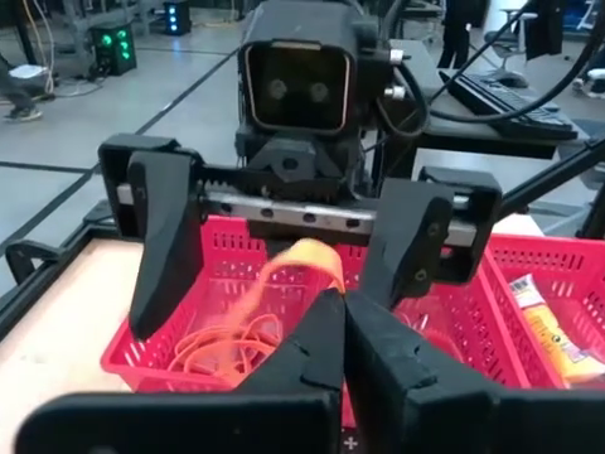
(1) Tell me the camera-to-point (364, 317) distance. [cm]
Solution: Approx. 8.6 centimeters.
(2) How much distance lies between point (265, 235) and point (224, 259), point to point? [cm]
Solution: Approx. 14.4 centimeters.
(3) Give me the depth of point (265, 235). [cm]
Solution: Approx. 20.0 centimeters.
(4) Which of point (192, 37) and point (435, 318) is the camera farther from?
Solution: Point (192, 37).
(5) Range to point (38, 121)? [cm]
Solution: Approx. 317.7 centimeters.
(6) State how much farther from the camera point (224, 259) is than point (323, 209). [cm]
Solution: Approx. 15.6 centimeters.
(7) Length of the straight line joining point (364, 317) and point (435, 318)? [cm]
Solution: Approx. 25.0 centimeters.
